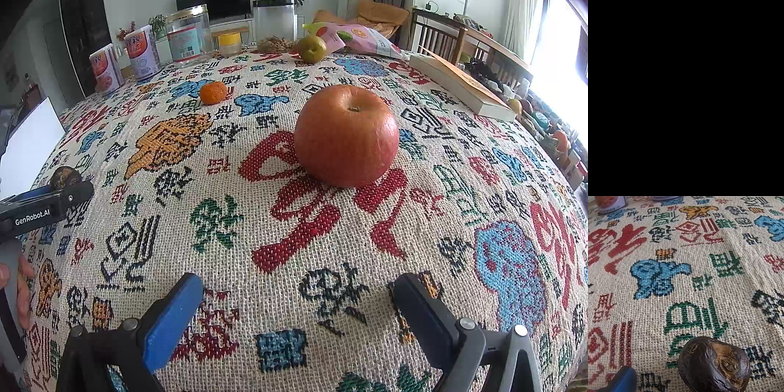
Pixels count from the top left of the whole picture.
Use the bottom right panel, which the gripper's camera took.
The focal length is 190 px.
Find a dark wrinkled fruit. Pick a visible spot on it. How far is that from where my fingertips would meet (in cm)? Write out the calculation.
Where the fingertips would meet: at (711, 364), depth ≈ 13.1 cm
Dark wrinkled fruit: at (714, 370), depth ≈ 8.5 cm
Ahead = object depth - fingertip depth = 8.5 - 13.1 = -4.6 cm
Right of the fingertips ≈ 0.2 cm
Down from the fingertips ≈ -0.9 cm
Distance = √(ahead² + right² + down²) = √((-4.6)² + 0.2² + (-0.9)²) = 4.7 cm
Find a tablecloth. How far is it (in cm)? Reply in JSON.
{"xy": [744, 259], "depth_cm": 17.5}
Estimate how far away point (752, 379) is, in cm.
11.0
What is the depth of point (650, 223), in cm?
23.8
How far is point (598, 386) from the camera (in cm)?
10.6
